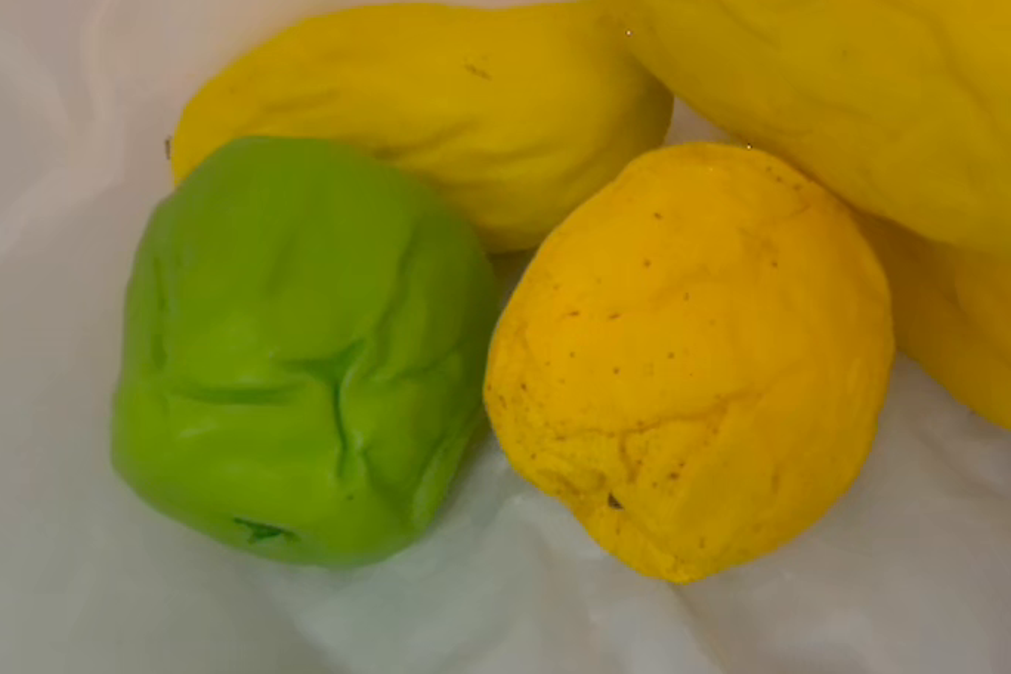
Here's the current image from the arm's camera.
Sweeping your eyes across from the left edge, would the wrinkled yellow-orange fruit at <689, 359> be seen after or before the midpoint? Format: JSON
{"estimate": "after"}
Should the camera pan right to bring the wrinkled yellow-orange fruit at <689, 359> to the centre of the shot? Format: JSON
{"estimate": "yes"}
